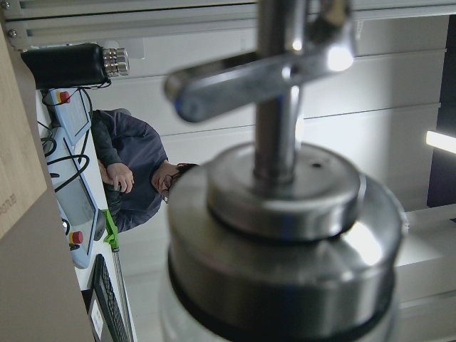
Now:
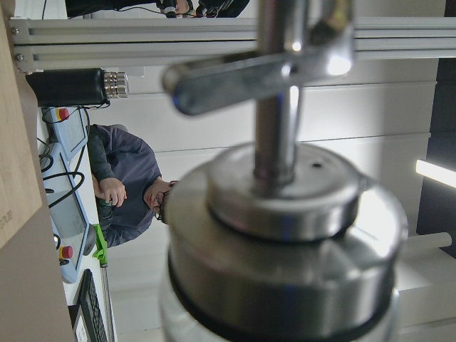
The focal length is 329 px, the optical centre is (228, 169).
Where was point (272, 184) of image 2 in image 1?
moved
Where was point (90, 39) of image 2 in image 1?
[85, 10]
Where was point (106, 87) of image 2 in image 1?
[106, 65]
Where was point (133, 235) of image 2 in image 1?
[143, 219]
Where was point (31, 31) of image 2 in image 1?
[23, 5]
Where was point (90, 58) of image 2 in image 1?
[86, 30]
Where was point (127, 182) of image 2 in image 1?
[134, 167]
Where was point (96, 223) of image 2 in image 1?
[105, 208]
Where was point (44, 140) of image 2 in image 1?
[46, 124]
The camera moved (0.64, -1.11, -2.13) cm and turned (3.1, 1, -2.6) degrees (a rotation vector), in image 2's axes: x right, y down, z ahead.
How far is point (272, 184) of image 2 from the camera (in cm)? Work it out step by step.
Same point in image 1: it moved, so can't triangulate
Depth by eye ~ 13.9 cm
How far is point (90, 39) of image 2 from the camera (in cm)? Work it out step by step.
Same point in image 1: (85, 10)
Lens distortion: small
With the camera's turn undone = (85, 10) rotated by (-3.1, -1, 2.6) degrees = (89, 24)
Parallax in y = 24 - 39 = -15 px
Pixels from centre = 24 - 169 = -145 px
Depth = (focal length * move down - pixels from centre * move ahead) / parallax = (329 * (-1.11) - (-145) * (-2.13)) / (-15) = (-365.19 - 308.85) / (-15) = -674.04 / (-15) = 44.9 cm
